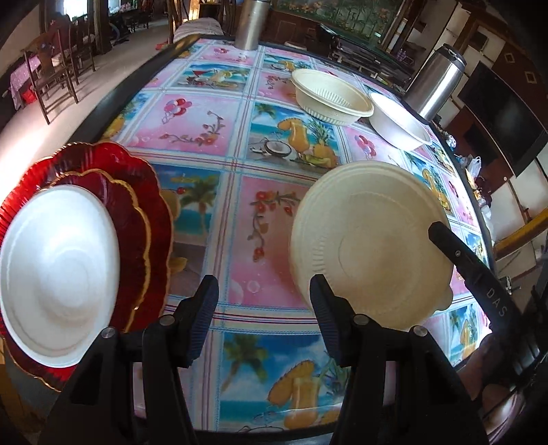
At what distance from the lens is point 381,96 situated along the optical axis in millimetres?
320

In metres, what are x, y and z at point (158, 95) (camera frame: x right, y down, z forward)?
(-0.165, -0.204, 0.259)

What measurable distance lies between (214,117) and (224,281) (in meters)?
0.212

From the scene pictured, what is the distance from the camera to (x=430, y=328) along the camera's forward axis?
175mm

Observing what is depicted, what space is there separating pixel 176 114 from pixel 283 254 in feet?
0.755

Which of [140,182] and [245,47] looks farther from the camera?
[245,47]

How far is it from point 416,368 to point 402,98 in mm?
788

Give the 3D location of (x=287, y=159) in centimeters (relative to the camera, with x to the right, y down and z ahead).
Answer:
(2.9, -7.7, 24.1)

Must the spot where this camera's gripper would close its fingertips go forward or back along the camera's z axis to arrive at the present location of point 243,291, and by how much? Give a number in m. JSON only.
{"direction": "forward", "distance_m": 0.031}

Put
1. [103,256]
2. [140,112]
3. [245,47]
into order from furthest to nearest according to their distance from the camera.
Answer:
[245,47]
[140,112]
[103,256]

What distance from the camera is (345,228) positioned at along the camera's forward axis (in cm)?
15.9

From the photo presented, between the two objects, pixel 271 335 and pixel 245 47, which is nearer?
pixel 271 335

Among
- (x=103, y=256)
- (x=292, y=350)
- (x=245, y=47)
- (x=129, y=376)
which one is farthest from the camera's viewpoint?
(x=245, y=47)

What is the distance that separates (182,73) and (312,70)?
0.241m

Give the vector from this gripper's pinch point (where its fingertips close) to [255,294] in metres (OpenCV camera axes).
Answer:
(-0.006, 0.021, 0.032)

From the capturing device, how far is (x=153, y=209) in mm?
141

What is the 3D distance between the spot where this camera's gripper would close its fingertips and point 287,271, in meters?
0.052

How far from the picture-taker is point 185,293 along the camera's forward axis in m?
0.151

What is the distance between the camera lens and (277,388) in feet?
0.414

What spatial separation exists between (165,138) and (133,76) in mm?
241

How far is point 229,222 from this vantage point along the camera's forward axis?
0.188 meters

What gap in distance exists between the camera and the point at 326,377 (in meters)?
0.135

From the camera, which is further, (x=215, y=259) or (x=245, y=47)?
(x=245, y=47)

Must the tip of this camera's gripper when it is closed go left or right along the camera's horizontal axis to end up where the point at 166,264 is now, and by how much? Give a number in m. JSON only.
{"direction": "left", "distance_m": 0.059}

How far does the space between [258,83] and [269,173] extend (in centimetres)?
22.4

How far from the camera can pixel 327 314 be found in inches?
3.19

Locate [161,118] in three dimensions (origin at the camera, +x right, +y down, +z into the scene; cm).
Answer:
(-13.7, -14.2, 23.5)
